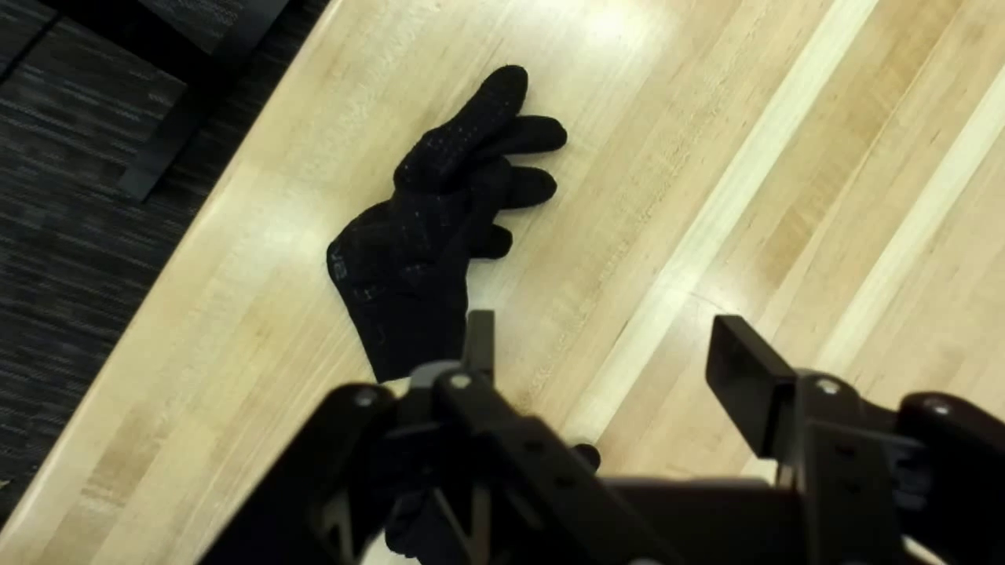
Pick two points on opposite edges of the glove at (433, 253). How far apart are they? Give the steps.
Physical size ≈ 17.5 cm
Edge pixels: (361, 339), (550, 118)
Apparent size = √((550 − 361)² + (339 − 118)²) = 291 px
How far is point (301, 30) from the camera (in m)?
1.19
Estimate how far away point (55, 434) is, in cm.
121.6
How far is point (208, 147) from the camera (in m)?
1.19
